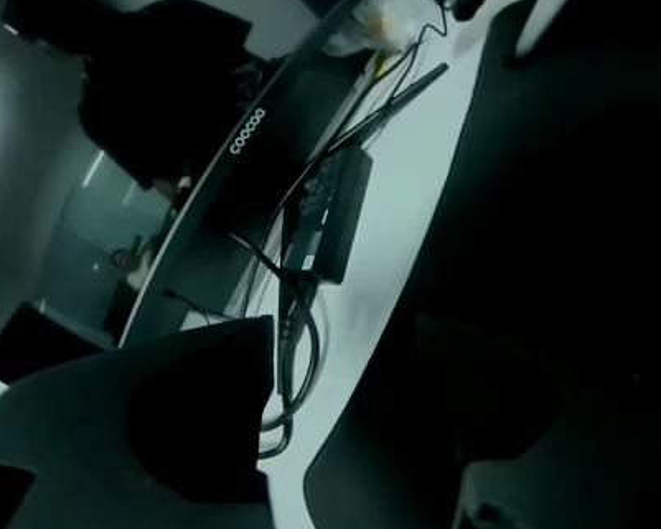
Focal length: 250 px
Question: i need the depth for pixel x=150, y=185
Use inches. Number only.
Answer: 6.1

Question: Between pixel x=338, y=317 and pixel x=407, y=45, which is at greater depth?
Answer: pixel x=407, y=45

Question: In this picture, how far from the camera is pixel x=366, y=51? Use inches. Number only.
Answer: 11.2

Question: What distance separates pixel x=264, y=61 from pixel x=366, y=51? Use inches. Number only.
Answer: 9.0

Question: I need to know which is nearer the camera, pixel x=305, y=251 or pixel x=429, y=32.
Answer: pixel x=305, y=251

Question: What distance separates pixel x=264, y=61 from the camera? Use inches. Number only.
Answer: 6.3

